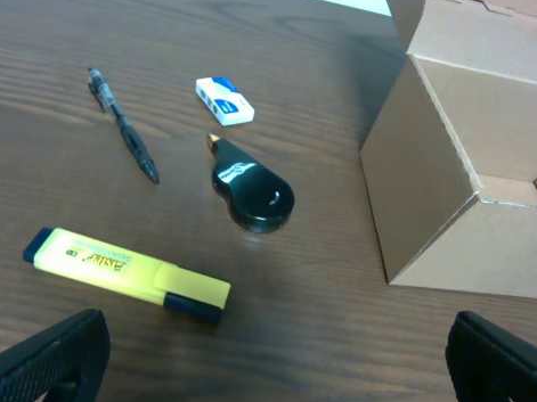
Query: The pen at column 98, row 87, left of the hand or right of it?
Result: left
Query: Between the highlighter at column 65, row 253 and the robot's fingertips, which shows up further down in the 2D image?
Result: The robot's fingertips
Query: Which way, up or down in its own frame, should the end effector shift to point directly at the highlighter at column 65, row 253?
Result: down
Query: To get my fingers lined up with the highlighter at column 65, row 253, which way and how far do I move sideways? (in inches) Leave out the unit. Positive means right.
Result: -4.6
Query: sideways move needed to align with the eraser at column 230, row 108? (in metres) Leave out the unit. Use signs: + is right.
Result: -0.038
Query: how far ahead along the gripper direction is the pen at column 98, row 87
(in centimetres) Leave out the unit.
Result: 24.6
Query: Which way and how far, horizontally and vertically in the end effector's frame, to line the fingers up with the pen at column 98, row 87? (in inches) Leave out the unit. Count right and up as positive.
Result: (-5.8, 0.9)
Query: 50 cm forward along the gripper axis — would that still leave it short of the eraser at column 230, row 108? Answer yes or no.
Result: No
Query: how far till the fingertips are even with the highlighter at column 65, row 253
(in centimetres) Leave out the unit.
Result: 10.1
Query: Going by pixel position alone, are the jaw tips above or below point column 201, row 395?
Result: Above
